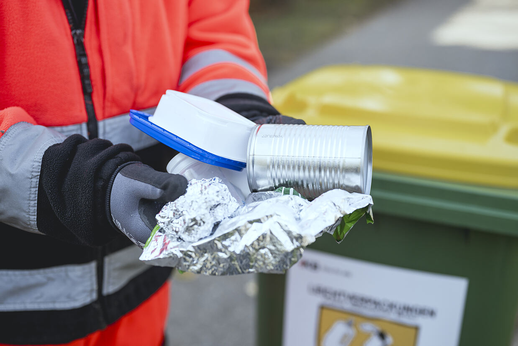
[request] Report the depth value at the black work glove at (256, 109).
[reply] 29.5 in
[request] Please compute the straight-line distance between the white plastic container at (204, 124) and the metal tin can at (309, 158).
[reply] 4.0 in
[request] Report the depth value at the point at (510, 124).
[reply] 35.5 in
